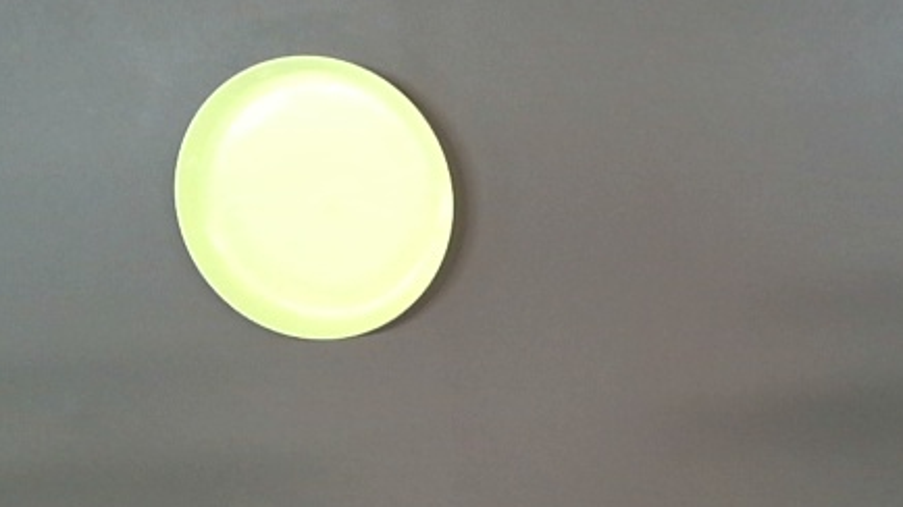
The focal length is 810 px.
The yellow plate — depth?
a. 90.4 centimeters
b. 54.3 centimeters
b
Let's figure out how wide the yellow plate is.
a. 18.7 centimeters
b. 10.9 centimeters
a
